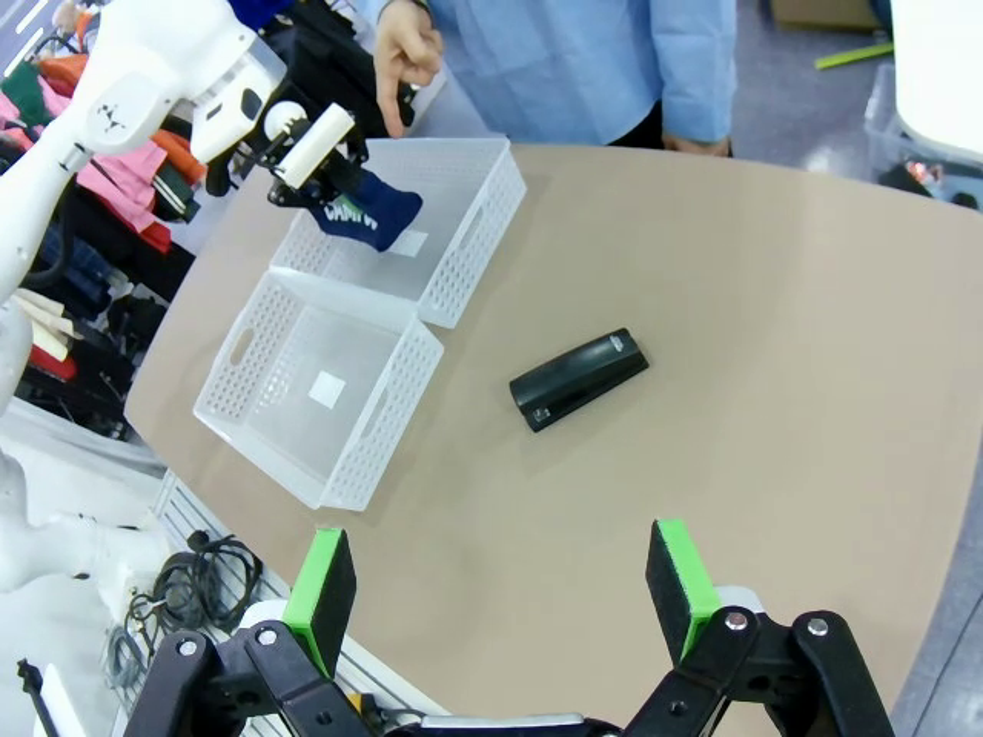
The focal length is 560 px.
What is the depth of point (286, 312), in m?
0.712
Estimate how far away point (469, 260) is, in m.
0.570
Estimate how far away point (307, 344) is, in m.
0.694
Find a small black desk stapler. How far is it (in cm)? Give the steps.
Pixel: (579, 380)
Edge pixels: (520, 409), (634, 342)
Size in pixels = √((634 - 520)² + (409 - 342)²) = 132 px
Physical size ≈ 11.0 cm
Distance = focal length × physical size / size in pixels = 560 × 11.0 / 132 = 46.7 cm
